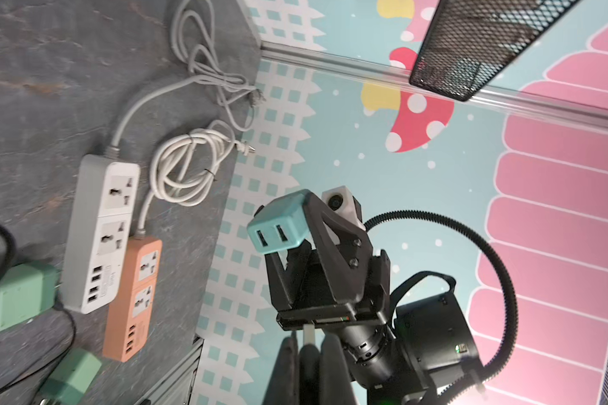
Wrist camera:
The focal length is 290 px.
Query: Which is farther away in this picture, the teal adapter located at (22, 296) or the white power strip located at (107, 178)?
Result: The white power strip.
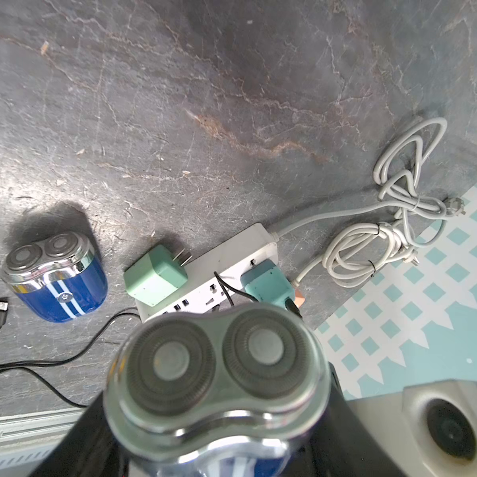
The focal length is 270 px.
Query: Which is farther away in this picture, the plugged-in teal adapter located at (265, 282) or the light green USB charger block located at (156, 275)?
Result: The plugged-in teal adapter.
